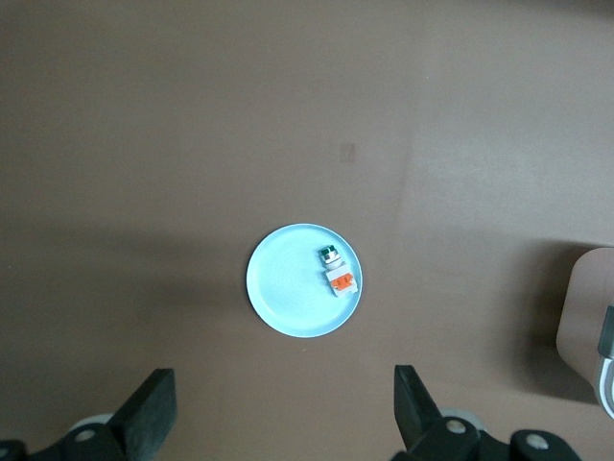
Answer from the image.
<question>Along the direction of approach, how far does the light blue plate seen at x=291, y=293 lie ahead of the tips (inches)? Round it.</question>
<answer>~17 in</answer>
